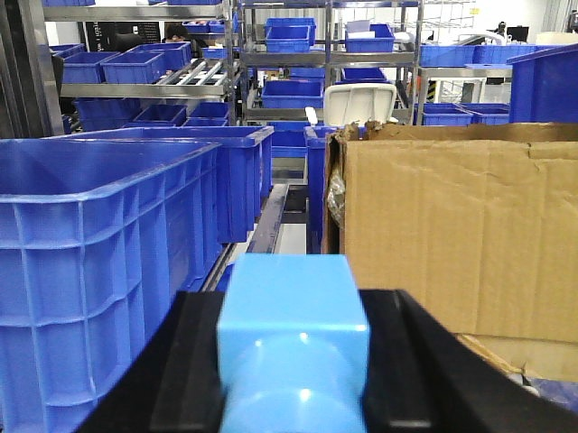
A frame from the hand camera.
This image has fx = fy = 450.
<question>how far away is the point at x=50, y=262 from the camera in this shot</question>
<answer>10.2 inches.</answer>
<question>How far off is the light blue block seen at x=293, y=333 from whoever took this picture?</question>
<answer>3.3 inches.</answer>
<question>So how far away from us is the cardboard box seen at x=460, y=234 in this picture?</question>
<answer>13.5 inches.</answer>
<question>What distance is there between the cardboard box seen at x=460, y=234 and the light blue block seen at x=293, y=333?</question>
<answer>11.4 inches.</answer>
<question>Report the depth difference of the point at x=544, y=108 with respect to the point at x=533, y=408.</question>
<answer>32.0 inches.</answer>
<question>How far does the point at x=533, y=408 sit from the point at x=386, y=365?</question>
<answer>1.0 inches.</answer>
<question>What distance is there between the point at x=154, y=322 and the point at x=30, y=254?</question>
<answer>5.8 inches.</answer>
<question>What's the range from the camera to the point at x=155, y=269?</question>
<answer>15.0 inches.</answer>
